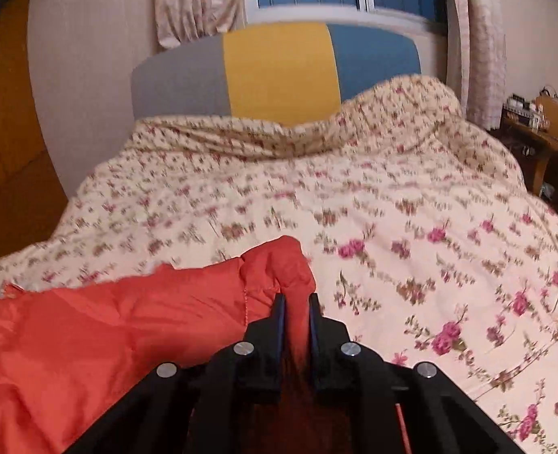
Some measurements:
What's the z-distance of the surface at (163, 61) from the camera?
About 0.704 m from the camera.
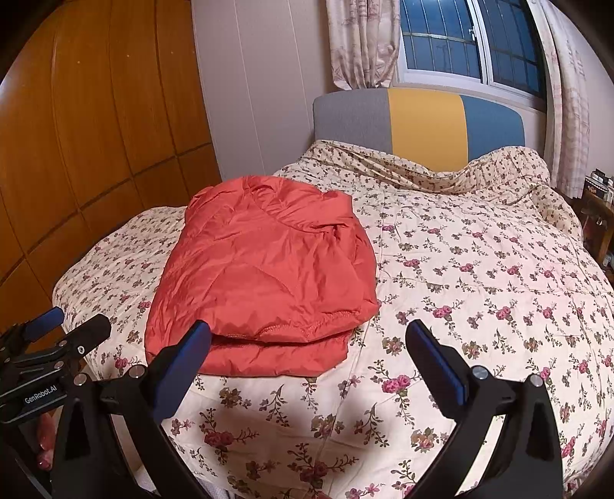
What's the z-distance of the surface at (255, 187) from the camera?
About 0.368 m from the camera.
